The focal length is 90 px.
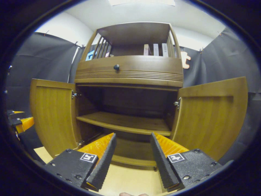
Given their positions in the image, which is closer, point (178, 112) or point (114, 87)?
point (178, 112)

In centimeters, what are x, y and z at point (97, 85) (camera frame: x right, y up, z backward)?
(-14.2, 6.2, -36.0)

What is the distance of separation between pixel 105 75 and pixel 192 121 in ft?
1.180

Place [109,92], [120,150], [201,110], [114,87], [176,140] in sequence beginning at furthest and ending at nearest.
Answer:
[109,92] > [120,150] > [114,87] > [176,140] > [201,110]

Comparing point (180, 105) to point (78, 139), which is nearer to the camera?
point (180, 105)

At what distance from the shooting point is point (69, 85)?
0.345 meters

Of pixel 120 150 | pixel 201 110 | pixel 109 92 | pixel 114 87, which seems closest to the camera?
pixel 201 110

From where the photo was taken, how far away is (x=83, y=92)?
0.461 m

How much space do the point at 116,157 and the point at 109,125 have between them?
0.281m

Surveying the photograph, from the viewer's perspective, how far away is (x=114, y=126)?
1.237 feet

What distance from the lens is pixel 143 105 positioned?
629 mm

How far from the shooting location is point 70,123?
0.365 m

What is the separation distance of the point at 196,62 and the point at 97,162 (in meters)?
1.246

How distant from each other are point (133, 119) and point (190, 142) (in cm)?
37.8

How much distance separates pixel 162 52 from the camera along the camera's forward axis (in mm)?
567

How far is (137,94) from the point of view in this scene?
2.112ft

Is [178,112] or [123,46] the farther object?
[123,46]

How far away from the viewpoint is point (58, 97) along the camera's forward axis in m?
0.290

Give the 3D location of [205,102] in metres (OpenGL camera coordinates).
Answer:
(0.166, -0.009, -0.141)

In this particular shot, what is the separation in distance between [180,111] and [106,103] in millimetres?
560

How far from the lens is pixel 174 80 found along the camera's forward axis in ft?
0.934

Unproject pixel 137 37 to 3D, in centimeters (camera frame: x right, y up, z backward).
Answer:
(5.4, 57.9, -55.8)
